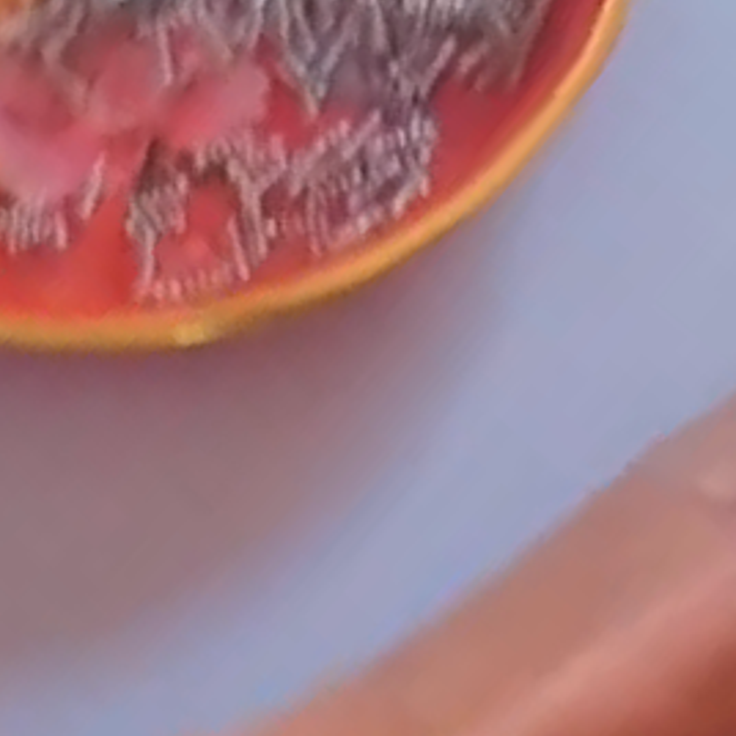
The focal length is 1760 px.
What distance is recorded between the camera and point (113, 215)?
35.6cm

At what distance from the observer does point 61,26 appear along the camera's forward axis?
36.7 cm

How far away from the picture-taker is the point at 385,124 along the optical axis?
0.363 m

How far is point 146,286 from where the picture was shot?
13.80 inches

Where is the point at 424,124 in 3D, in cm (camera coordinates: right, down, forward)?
(1.2, -5.0, 36.4)

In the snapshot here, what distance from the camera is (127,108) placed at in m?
0.368

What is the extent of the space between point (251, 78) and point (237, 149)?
0.019 meters

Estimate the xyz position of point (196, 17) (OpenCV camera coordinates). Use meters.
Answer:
(-0.037, -0.076, 0.375)

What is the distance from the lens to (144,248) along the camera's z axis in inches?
13.96

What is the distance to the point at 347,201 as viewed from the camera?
35.7cm

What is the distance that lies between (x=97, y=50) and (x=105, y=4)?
1.1cm

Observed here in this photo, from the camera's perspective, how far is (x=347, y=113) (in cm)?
36.7

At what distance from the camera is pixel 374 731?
273 millimetres

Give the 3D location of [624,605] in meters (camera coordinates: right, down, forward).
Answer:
(0.040, 0.037, 0.285)

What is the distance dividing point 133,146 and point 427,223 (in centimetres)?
6.4

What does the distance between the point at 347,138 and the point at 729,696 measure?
14.2cm
